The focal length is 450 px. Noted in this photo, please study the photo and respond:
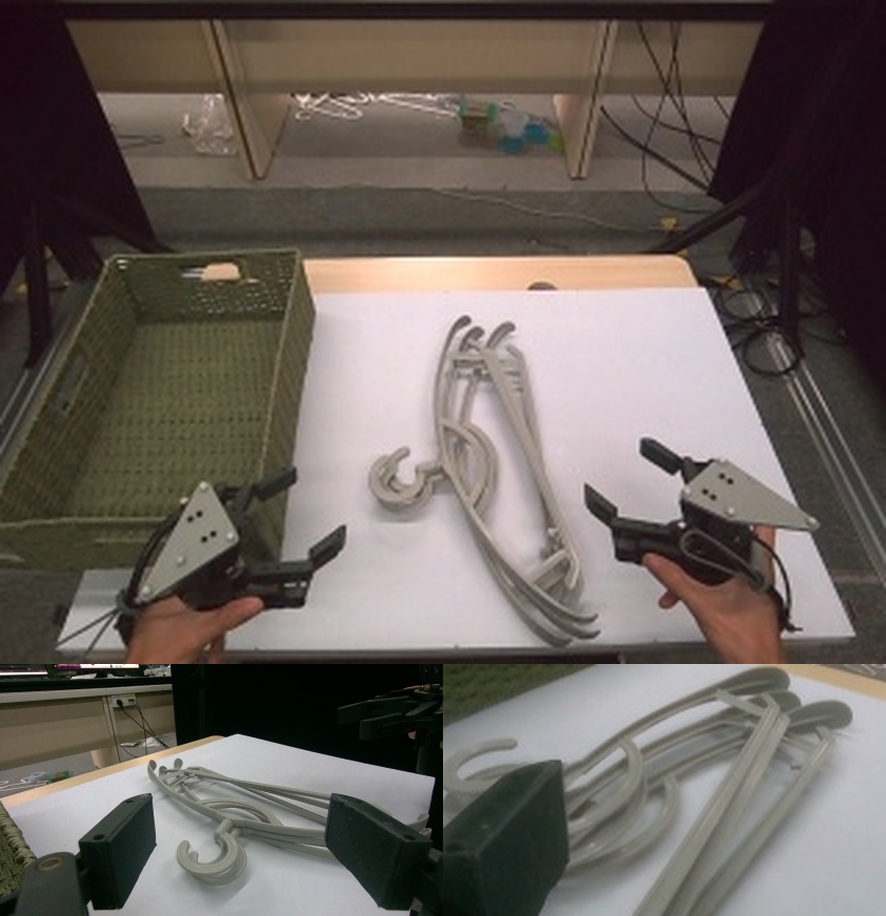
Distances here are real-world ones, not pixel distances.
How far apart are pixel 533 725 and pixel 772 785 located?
0.711 ft

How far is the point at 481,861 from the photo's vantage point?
0.222ft

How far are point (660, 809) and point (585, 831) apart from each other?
58mm

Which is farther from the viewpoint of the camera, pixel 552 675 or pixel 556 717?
pixel 552 675

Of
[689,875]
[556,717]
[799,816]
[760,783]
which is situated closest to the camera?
[689,875]

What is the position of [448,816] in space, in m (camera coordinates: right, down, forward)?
(-0.142, 0.017, 0.311)

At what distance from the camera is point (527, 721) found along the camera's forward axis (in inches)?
16.27

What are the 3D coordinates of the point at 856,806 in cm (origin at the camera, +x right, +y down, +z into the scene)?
(13.3, 1.1, 30.6)

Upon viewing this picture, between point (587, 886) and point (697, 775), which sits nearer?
point (587, 886)

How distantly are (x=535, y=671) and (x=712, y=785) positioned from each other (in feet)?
0.793

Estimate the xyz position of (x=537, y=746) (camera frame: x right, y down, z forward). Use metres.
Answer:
(-0.104, -0.037, 0.379)

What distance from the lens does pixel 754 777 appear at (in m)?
0.300

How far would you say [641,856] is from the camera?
0.277m

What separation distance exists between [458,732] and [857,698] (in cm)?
37.4

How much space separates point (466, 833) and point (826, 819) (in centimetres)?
26.4

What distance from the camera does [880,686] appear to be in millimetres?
504

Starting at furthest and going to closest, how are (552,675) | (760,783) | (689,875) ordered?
(552,675)
(760,783)
(689,875)

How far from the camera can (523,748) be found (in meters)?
0.378

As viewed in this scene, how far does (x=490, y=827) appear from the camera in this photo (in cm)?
7.4

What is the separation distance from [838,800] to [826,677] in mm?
256

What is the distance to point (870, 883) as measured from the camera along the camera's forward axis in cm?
25.3

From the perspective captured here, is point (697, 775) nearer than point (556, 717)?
Yes

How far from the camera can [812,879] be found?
0.257 metres
